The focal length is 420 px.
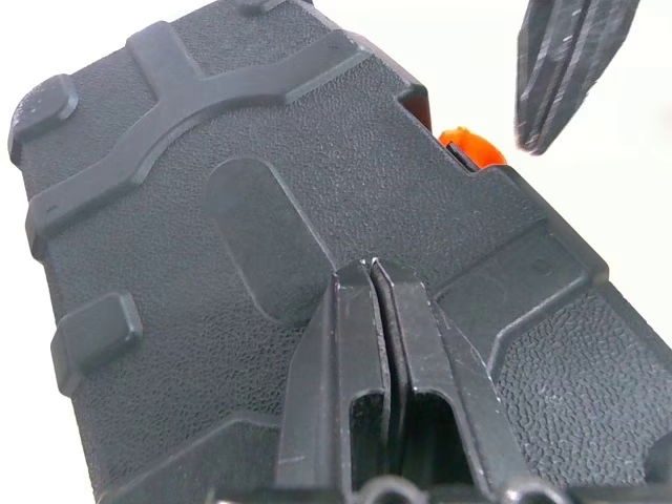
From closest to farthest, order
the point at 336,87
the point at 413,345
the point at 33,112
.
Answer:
the point at 413,345 < the point at 336,87 < the point at 33,112

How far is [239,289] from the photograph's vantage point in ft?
0.347

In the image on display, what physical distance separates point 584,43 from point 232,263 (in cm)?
11.5

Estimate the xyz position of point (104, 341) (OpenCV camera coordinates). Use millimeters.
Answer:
(-59, 23, 105)

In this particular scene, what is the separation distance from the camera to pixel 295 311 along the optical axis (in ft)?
0.329

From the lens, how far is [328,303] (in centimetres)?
7.8

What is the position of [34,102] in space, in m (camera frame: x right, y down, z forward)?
(-0.116, -0.058, 0.157)

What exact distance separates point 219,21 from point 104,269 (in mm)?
105

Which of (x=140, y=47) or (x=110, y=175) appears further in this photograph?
(x=140, y=47)

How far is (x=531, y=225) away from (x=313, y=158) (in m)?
0.061

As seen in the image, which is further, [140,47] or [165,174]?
[140,47]

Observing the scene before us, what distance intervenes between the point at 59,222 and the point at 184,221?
1.63 inches

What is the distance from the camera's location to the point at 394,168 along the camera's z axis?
0.113 metres

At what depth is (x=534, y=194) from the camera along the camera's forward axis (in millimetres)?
104

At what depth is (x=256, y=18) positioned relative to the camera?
156mm

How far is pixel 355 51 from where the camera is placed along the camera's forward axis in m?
0.136

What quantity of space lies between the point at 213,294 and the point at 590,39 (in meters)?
0.125

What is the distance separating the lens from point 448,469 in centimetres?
5.6

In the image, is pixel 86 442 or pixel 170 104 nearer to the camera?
pixel 86 442

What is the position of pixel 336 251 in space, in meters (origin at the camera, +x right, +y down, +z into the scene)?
(0.000, -0.001, 0.105)

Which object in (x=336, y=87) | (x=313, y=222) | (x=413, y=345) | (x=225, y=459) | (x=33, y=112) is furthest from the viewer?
(x=33, y=112)

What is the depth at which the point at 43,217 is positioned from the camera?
12.6 centimetres

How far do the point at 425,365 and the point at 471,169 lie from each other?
2.73 inches
